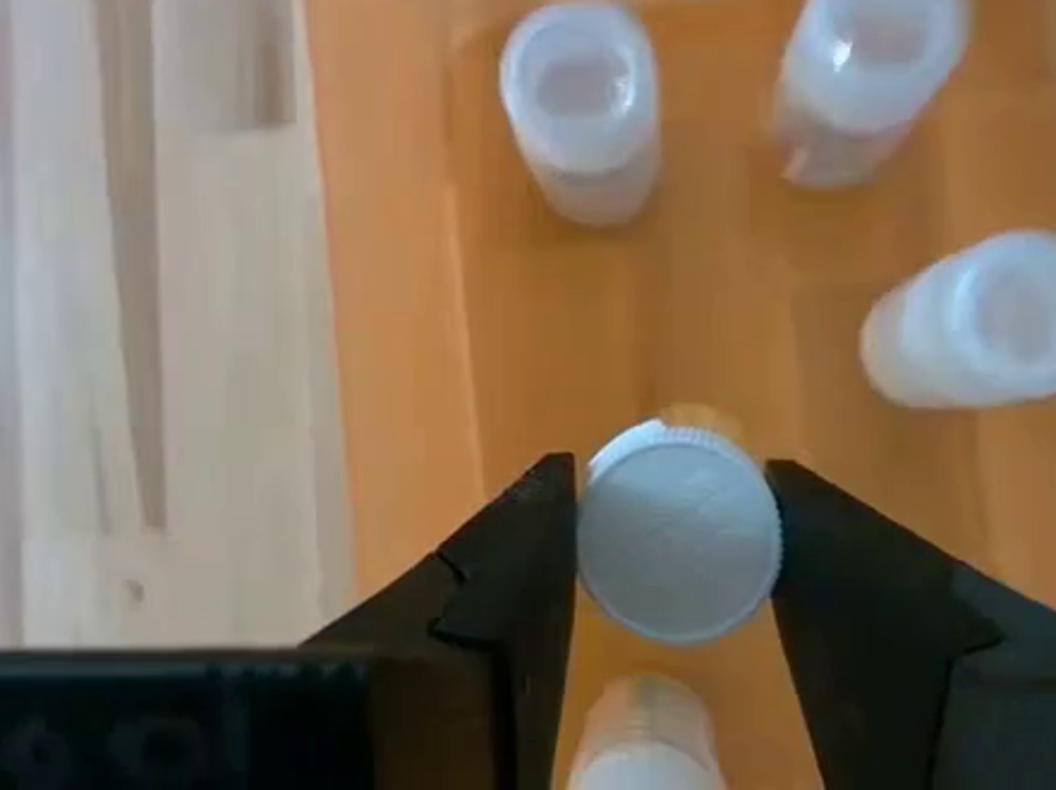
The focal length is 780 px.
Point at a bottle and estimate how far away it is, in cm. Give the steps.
Location: (882, 27)
Opposite edges: (793, 33), (928, 101)
Size in pixels = sqrt((928 - 793)^2 + (101 - 33)^2) = 151 px
Actual size: about 3.0 cm
Distance = focal length * actual size / size in pixels = 780 * 3.0 / 151 = 15.5 cm
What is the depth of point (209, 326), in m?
0.22
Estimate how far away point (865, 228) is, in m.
0.21
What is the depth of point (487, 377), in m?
0.21
